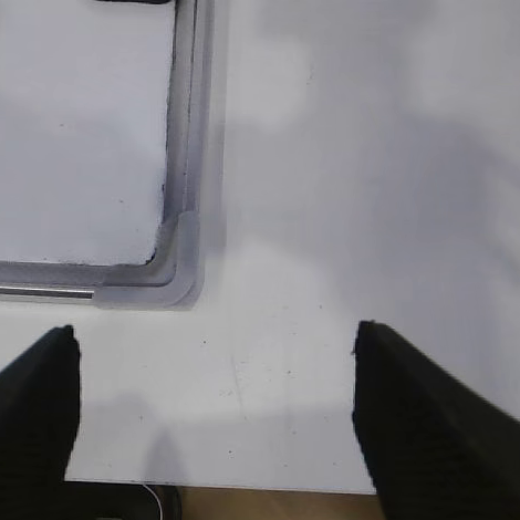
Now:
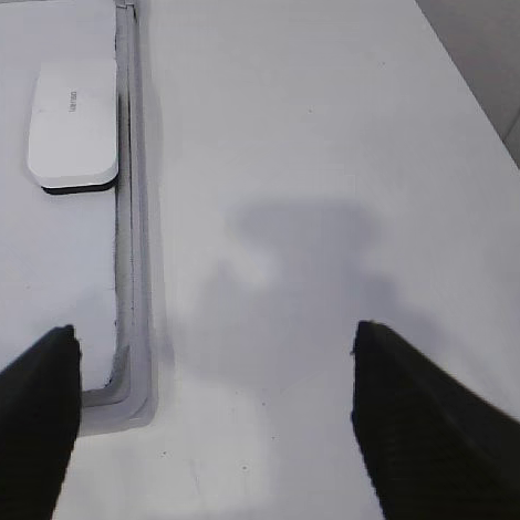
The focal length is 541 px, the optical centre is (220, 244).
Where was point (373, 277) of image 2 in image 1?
[479, 172]
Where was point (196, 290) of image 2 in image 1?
[261, 158]
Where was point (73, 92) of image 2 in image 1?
out of view
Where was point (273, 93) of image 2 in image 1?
out of view
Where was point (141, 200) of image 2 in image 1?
[206, 25]
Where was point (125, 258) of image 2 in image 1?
[181, 105]
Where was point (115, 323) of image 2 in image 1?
[162, 188]
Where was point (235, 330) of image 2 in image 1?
[300, 215]
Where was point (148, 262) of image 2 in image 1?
[208, 113]
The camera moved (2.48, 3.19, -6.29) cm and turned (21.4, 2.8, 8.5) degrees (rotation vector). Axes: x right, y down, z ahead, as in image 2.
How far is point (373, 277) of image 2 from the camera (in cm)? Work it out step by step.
Match in image 1: (479, 172)
Lens distortion: small
Without the rotation = (479, 172) rotated by (-21.4, -2.8, -8.5) degrees = (451, 340)
Parallax in x = 451 - 373 = 78 px
Pixels from centre = 451 - 220 = 231 px
Depth = (focal length * move right - pixels from centre * move ahead) / parallax = (541 * 2.48 - 231 * (-6.29)) / 78 = (1341.68 - (-1452.99)) / 78 = 2794.67 / 78 = 35.8 cm
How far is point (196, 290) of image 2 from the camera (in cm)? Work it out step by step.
Match in image 1: (261, 158)
Lens distortion: small
Without the rotation = (261, 158) rotated by (-21.4, -2.8, -8.5) degrees = (236, 359)
Parallax in y = 359 - 290 = 69 px
Pixels from centre = 359 - 244 = 115 px
Depth = (focal length * move down - pixels from centre * move ahead) / parallax = (541 * 3.19 - 115 * (-6.29)) / 69 = (1725.79 - (-723.35)) / 69 = 2449.14 / 69 = 35.5 cm
